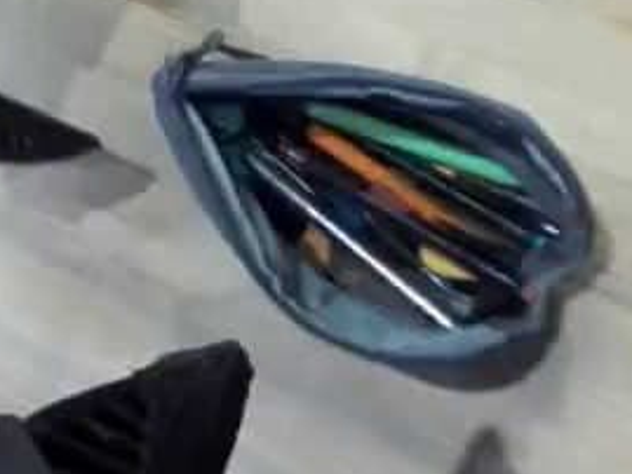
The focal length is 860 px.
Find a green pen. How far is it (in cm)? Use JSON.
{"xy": [337, 116], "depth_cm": 41.8}
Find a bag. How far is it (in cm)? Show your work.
Pixel: (362, 324)
Opposite edges: (310, 329), (409, 78)
Apparent size = sqrt((409 - 310)^2 + (329 - 78)^2) = 270 px
Actual size ≈ 11.2 cm
Distance from the camera = focal length * actual size / apparent size = 860 * 11.2 / 270 = 35.7 cm
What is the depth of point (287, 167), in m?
0.426
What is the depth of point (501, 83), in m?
0.456
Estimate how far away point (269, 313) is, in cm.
45.6
